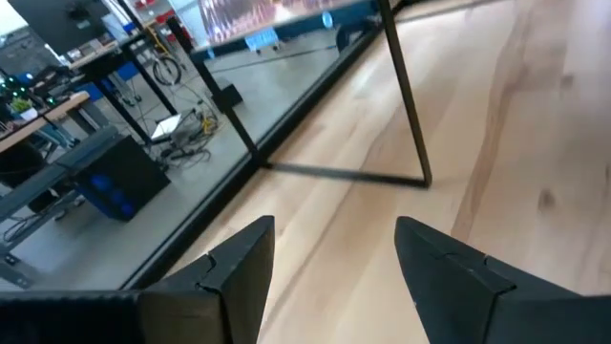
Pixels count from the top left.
What's the hand-relative offset to the thin black shelf leg located at x=406, y=96?

right by 5.2 centimeters, then up by 3.6 centimeters, then forward by 10.5 centimeters

